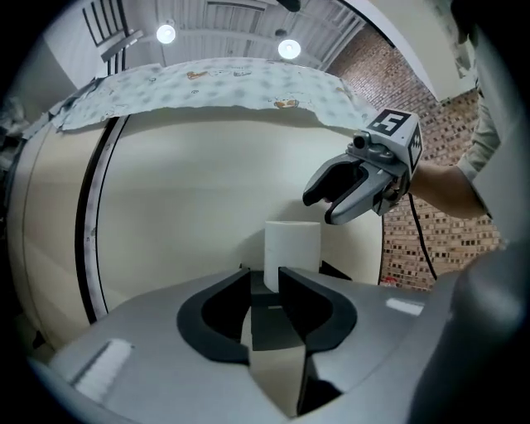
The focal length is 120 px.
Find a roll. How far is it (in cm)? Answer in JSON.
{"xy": [292, 244], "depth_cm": 16.3}
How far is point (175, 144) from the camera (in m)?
0.254
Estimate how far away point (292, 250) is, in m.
0.163
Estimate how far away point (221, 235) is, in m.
0.240
